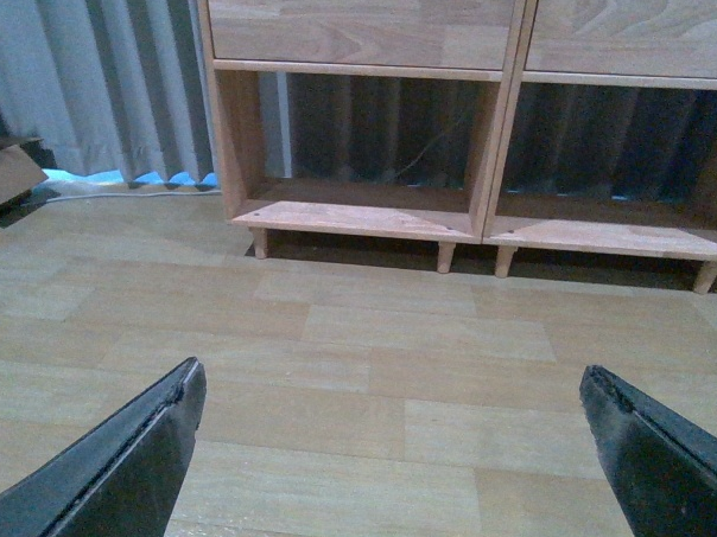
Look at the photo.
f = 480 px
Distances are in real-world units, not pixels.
[INFO] est. distance the point at (351, 140) to the point at (521, 341): 710 millimetres
[INFO] camera depth of the point at (521, 341): 949 millimetres
[INFO] the point at (351, 140) depth estimate: 1316 millimetres
[INFO] depth excess of the point at (401, 293) over the point at (455, 529): 478 millimetres
[INFO] sensor-to-point at (170, 178) distance: 1528 millimetres
[INFO] sensor-to-point at (503, 132) distance: 940 millimetres
